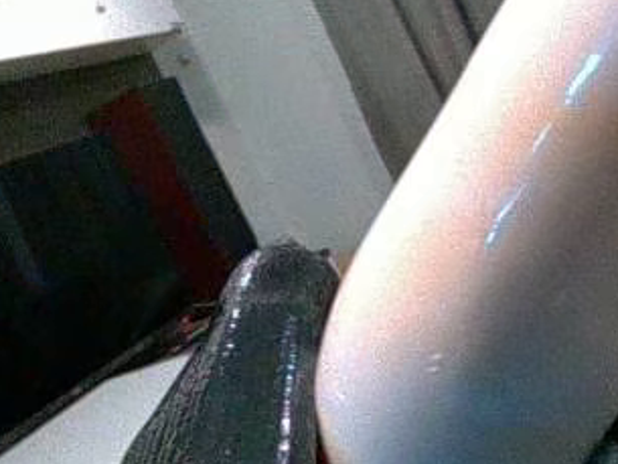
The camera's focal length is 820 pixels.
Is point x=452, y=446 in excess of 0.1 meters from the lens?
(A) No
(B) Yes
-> (A) No
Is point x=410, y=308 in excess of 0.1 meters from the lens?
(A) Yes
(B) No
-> (B) No
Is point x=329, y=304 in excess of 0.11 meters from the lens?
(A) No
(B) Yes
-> (A) No
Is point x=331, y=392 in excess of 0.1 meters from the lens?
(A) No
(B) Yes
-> (A) No
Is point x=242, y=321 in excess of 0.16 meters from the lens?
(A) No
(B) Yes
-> (A) No
